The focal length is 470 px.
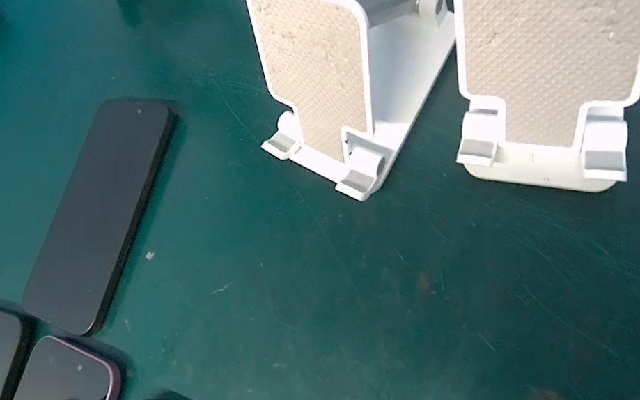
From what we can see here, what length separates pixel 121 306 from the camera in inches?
11.26

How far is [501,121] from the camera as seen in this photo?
212 mm

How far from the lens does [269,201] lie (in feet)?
0.893

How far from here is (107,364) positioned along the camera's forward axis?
269 millimetres

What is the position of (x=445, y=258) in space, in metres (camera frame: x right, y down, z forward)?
(0.059, 0.025, 0.229)

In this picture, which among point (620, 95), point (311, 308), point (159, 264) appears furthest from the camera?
point (159, 264)

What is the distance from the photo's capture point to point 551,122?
20.3 centimetres

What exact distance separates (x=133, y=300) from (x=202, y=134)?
0.106m

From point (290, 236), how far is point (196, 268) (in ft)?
0.200

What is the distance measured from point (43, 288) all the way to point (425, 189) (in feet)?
0.836

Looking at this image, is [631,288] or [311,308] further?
[311,308]

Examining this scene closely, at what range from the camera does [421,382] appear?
217 mm

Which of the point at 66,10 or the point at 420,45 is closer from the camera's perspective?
the point at 420,45

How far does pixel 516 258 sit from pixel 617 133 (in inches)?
2.53

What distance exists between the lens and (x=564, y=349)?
0.202m

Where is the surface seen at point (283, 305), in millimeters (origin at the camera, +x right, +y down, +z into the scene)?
(-20, 50, 250)

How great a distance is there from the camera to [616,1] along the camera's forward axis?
0.155m

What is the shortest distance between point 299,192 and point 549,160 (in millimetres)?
126

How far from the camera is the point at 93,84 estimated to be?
36.2 cm

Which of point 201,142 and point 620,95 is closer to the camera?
point 620,95

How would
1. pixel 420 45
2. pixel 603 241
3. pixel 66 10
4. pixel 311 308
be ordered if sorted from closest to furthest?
pixel 603 241, pixel 311 308, pixel 420 45, pixel 66 10

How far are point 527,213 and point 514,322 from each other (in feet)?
0.152

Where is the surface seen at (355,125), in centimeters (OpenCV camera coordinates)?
(1.7, -3.5, 22.8)
